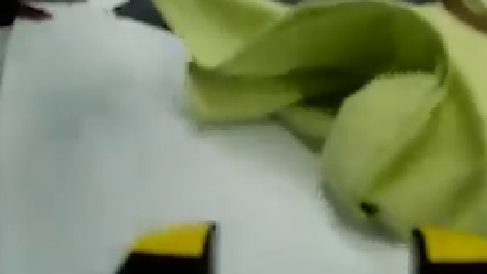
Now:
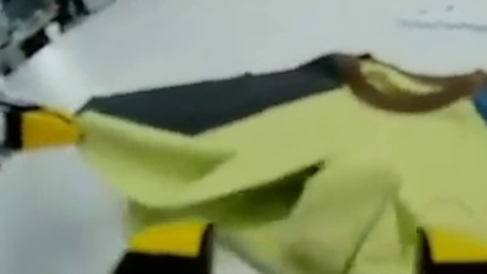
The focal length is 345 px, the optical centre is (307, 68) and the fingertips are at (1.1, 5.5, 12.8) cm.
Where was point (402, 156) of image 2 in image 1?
out of view
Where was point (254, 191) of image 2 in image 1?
[332, 77]
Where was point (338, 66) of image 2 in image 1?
out of view
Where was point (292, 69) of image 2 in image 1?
out of view
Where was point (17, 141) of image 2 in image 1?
out of view
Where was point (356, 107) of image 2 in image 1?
[450, 23]
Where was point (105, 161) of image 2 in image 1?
[179, 11]
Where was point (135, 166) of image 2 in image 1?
[211, 21]
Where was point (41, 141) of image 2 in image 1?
out of view
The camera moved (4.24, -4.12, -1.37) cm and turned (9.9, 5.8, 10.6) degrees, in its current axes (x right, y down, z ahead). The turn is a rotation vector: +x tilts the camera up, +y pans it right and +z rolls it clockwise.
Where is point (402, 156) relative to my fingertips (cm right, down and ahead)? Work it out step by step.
Same point in image 1: out of view, so can't triangulate
Depth by eye ≈ 23.0 cm
Right of the camera ≈ 6.7 cm
Down from the camera ≈ 6.2 cm
From the fingertips = (right, down, depth) - fingertips = (6.7, 6.2, 23.0) - (1.1, 5.5, 12.8) = (5.6, 0.7, 10.2) cm
Would closing now pinch that exact spot? no
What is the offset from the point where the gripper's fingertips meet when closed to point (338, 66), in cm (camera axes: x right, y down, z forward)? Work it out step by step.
Same point in image 1: out of view, so can't triangulate
Depth by eye ≈ 34.5 cm
Right of the camera = (x - centre x) × depth / focal length = (338 - 307) × 34.5 / 345 = 3.1 cm
Down from the camera = (y - centre y) × depth / focal length = (66 - 68) × 34.5 / 345 = -0.2 cm
From the fingertips = (right, down, depth) - fingertips = (3.1, -0.2, 34.5) - (1.1, 5.5, 12.8) = (2.0, -5.7, 21.7) cm
Would closing now pinch that exact spot? no
